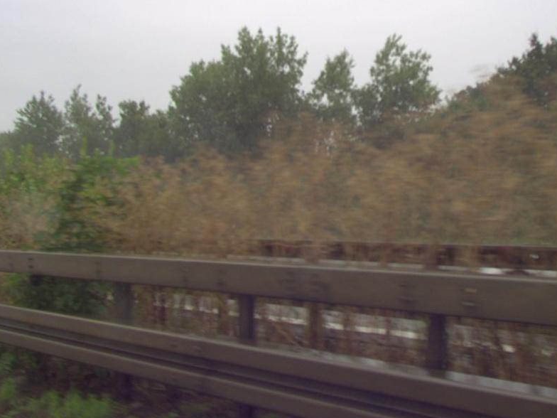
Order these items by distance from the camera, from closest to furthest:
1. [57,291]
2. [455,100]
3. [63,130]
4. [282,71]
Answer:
[57,291], [455,100], [282,71], [63,130]

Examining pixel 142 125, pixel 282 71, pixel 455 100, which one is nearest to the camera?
pixel 455 100

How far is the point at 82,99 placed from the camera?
60.4 metres

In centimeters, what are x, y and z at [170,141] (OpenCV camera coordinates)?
(-688, -425, 4598)

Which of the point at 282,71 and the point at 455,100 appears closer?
the point at 455,100

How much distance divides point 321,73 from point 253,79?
15.7 feet

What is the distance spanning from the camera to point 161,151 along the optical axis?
51044 mm

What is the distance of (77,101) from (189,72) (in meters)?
16.2

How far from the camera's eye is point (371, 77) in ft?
123

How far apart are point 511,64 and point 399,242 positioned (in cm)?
2849

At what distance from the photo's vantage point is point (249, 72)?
4070cm

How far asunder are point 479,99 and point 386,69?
619 centimetres

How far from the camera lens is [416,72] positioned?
36.1 metres

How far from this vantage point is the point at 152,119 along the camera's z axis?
57.4 m

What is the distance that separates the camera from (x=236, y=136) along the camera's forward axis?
143 feet

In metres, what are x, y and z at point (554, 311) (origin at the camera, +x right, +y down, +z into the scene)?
(1.12, 0.41, 2.82)

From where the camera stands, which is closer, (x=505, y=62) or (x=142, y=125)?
(x=505, y=62)

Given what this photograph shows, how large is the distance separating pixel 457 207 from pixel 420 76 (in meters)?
33.6

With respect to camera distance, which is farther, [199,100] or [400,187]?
[199,100]

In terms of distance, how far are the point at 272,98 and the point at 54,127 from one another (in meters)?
26.5

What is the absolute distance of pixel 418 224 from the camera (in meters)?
4.88

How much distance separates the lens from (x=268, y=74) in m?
39.8

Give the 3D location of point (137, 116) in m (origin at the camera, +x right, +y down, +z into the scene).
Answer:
(-10.65, -6.82, 54.57)
